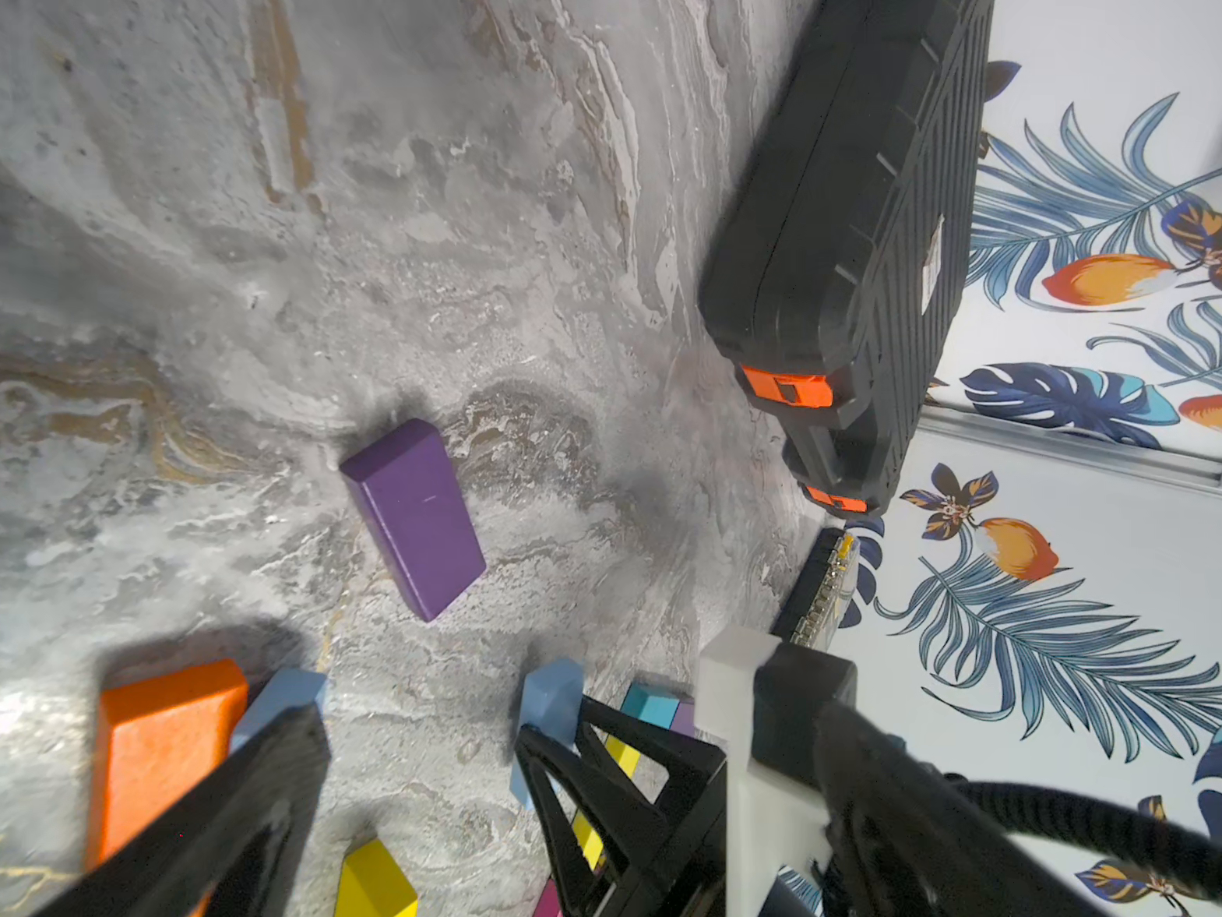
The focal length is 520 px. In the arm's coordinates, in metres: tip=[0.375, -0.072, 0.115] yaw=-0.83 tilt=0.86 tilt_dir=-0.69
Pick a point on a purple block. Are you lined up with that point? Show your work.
Purple block: pixel (416, 520)
Spot straight below the gripper: (313, 538)
Gap right in the image ≈ 0.025 m
Gap up in the image ≈ 0.000 m
Image right, in the arm's axes = (cos(yaw), sin(yaw)) = (cos(-0.83), sin(-0.83)) = (0.675, -0.738)
Image up, in the arm's axes = (-sin(yaw), cos(yaw)) = (0.738, 0.675)
Move = gap right * image right + gap up * image up = 0.025 * (0.675, -0.738) + 0.000 * (0.738, 0.675) = (0.017, -0.018) m
Goal = tip + move = (0.375, -0.072) + (0.017, -0.018) = (0.392, -0.090) m
Distance to move = sqrt(0.017^2 + (-0.018)^2) = 0.025 m
Lined up (within 0.02 m)? 0.025 >= 0.02, so no
